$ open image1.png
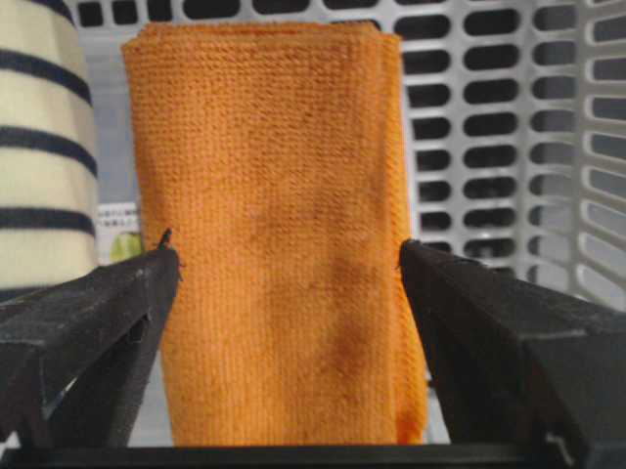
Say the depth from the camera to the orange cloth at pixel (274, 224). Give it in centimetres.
16.2 cm
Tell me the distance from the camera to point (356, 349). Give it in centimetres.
16.7 cm
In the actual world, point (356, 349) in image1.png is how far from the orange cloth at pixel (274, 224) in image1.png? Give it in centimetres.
4.0 cm
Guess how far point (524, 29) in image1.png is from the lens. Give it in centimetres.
24.4 cm
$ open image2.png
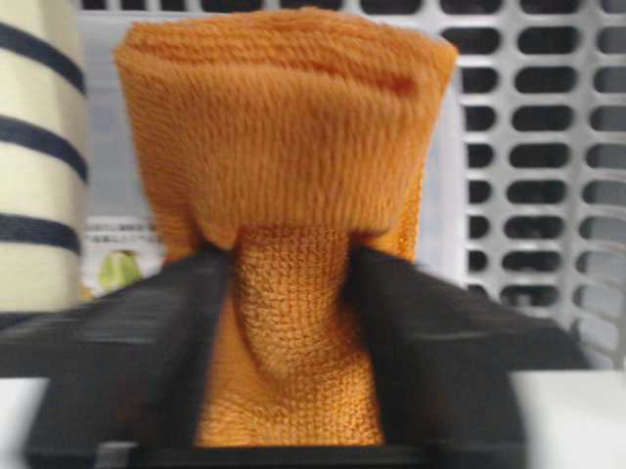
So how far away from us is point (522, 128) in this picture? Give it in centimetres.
22.4 cm
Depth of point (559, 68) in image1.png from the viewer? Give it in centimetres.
24.7 cm
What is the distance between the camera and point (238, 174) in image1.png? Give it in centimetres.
15.8 cm
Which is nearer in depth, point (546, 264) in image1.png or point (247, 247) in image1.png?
Point (247, 247) in image1.png
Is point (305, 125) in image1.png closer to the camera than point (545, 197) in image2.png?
Yep
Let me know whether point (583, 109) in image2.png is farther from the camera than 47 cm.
Nope
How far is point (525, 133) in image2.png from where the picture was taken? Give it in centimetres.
22.3 cm
